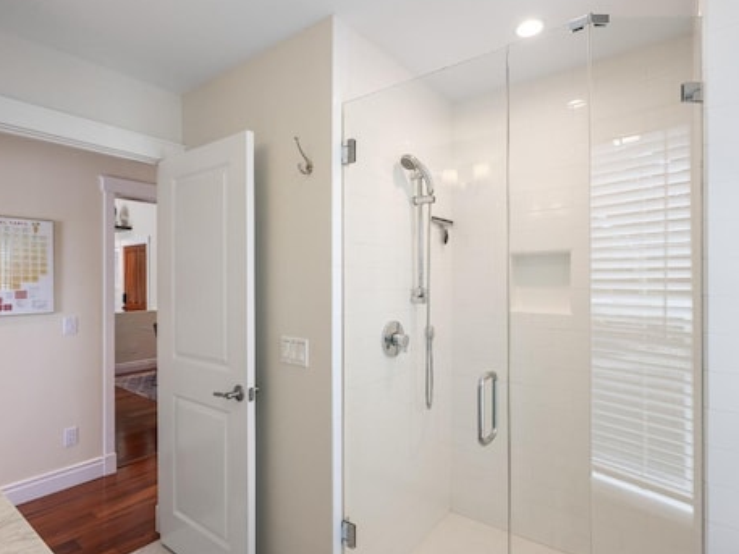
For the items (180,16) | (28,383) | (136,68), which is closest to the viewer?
(180,16)

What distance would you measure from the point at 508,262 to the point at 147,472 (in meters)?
2.94

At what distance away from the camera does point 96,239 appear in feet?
9.97

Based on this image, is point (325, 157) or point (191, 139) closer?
point (325, 157)

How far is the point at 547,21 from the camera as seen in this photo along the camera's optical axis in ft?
5.73

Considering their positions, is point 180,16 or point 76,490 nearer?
point 180,16

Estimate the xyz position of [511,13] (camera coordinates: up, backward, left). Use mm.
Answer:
(1049, -1690, -571)

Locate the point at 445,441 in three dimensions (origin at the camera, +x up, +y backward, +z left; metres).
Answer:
(-0.89, -2.27, -0.41)

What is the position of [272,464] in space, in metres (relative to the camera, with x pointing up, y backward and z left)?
(-0.85, -1.92, 0.43)

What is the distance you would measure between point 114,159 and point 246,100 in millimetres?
1557

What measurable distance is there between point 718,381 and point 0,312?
356 centimetres

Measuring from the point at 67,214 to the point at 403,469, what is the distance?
8.94ft

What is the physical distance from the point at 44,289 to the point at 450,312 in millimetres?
2609

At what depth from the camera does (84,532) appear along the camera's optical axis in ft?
7.78

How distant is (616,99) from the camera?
1673 mm

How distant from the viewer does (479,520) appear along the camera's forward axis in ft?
7.35

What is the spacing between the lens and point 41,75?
1912 mm

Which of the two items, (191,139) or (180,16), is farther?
(191,139)

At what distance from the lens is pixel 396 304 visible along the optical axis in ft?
6.73

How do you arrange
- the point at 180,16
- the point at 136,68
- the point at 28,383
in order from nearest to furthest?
the point at 180,16 < the point at 136,68 < the point at 28,383

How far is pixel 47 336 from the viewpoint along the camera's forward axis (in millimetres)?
2836

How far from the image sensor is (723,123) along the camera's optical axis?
3.75 ft

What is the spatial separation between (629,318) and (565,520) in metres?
1.00
